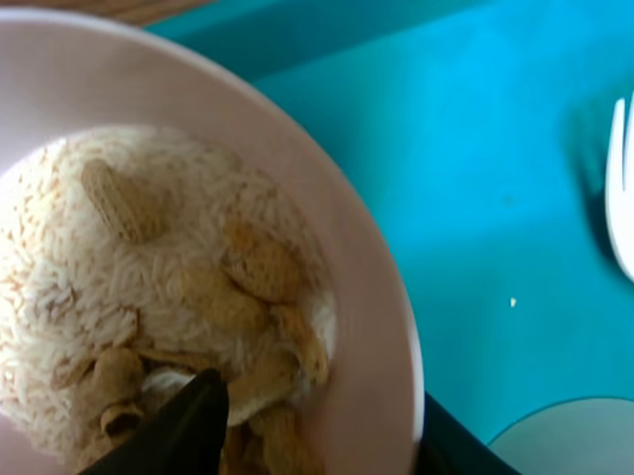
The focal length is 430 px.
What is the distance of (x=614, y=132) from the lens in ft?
0.350

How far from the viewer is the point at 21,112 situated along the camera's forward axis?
0.081 metres

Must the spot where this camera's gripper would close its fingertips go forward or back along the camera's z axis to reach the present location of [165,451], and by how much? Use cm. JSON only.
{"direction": "back", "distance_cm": 3.6}

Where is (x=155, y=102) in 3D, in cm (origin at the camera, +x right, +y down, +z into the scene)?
(-3.1, -2.6, 8.1)

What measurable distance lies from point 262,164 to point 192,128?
0.053 feet

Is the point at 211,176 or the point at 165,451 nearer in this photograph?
the point at 165,451

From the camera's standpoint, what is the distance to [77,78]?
7.5 cm

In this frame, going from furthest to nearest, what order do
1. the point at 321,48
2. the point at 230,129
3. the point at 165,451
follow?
the point at 321,48 > the point at 230,129 > the point at 165,451

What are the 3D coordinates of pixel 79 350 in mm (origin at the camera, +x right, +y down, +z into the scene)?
(-55, 26, 98)

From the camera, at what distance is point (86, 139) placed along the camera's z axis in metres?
0.091

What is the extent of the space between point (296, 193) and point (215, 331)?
1.48 inches

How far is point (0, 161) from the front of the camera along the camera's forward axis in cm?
8.9

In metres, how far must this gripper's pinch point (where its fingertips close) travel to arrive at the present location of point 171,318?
0.034

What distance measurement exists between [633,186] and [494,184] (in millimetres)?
32

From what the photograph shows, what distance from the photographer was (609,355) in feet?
0.391

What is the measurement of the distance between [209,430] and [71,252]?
5.1 centimetres

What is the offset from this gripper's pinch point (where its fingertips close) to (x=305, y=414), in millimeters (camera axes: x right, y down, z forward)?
(1, 7, 3)

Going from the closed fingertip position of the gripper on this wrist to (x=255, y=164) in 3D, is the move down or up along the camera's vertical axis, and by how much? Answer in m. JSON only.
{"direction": "up", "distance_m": 0.049}

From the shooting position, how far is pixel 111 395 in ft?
0.310

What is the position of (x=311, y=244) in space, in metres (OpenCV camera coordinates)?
(-0.001, 0.002, 0.093)

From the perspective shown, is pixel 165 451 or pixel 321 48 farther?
pixel 321 48

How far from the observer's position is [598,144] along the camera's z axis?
109mm

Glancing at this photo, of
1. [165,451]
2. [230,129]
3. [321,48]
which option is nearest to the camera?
[165,451]

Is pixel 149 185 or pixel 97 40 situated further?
pixel 149 185

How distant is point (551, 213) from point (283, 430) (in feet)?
0.283

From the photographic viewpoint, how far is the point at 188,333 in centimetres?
9.8
